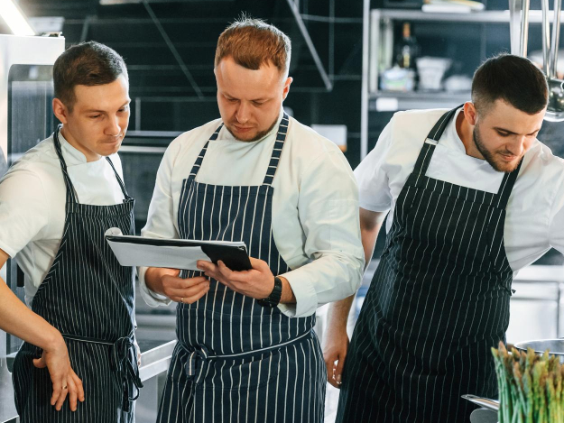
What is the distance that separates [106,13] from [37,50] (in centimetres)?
321

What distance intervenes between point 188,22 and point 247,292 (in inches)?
169

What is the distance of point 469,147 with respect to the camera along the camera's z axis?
2526mm

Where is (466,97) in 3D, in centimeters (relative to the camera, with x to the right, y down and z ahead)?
(126, -78, 663)

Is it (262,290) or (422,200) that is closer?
(262,290)

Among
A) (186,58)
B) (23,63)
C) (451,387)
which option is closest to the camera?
(451,387)

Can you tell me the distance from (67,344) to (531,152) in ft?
4.16

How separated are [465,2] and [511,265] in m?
4.42

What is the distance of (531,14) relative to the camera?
21.2 ft

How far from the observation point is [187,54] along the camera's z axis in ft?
21.4

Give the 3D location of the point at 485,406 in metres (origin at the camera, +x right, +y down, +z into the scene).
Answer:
(0.39, 0.37, 1.85)

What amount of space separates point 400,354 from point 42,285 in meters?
0.90

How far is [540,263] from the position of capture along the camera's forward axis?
683 cm

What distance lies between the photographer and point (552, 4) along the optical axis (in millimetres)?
6669

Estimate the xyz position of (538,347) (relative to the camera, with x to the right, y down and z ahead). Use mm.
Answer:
(649, 345, 2439)

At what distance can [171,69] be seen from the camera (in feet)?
22.4

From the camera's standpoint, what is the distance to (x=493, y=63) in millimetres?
2362

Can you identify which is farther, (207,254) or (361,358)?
(361,358)

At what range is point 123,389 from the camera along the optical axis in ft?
8.00

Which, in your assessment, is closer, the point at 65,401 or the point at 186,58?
the point at 65,401

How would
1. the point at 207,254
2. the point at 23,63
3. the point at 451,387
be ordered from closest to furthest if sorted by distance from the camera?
the point at 207,254 → the point at 451,387 → the point at 23,63

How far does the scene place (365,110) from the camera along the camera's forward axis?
7.01m

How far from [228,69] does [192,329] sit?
0.59 metres
